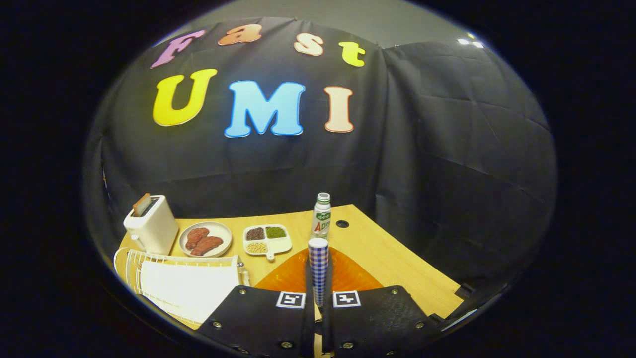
Measured from the camera, the table @ (x=397, y=264) is thirty-eight centimetres away.
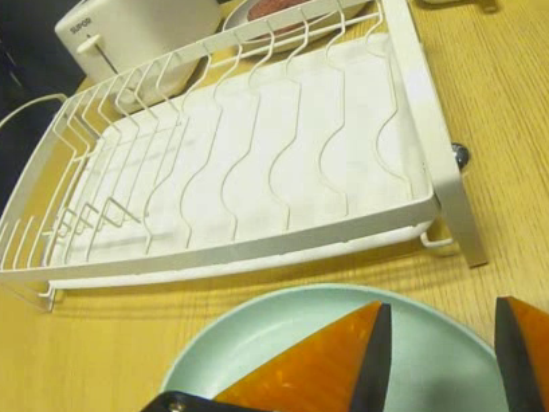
Measured from the camera, the dish rack @ (x=231, y=159) is thirty-seven centimetres away.
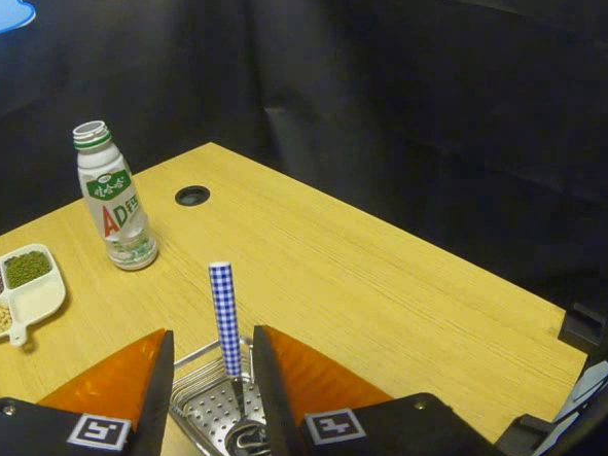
Measured from the camera, the wooden table @ (x=370, y=280) is thirty-four centimetres away.
